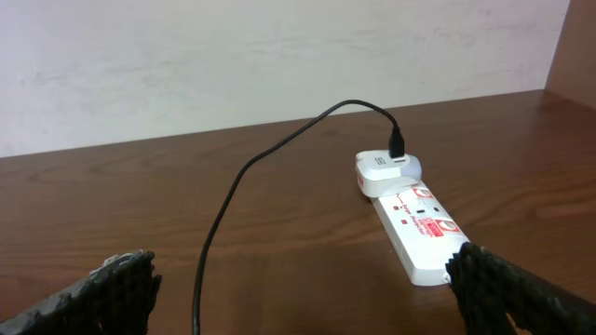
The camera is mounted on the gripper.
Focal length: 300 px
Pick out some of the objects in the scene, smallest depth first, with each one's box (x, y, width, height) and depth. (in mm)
- white power strip: [356, 151, 112, 135], 289 mm
- black USB cable: [193, 100, 212, 235], 346 mm

